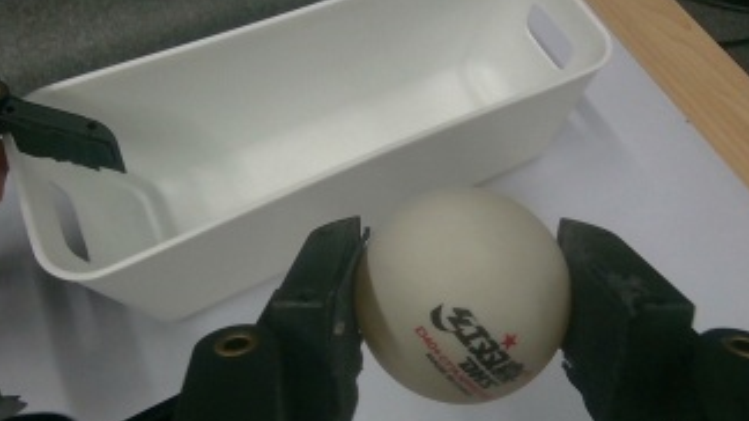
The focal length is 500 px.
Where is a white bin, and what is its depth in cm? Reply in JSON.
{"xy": [313, 107], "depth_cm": 31.6}
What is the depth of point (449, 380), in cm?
8.5
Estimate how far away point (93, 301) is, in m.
0.279
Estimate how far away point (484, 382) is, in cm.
8.5
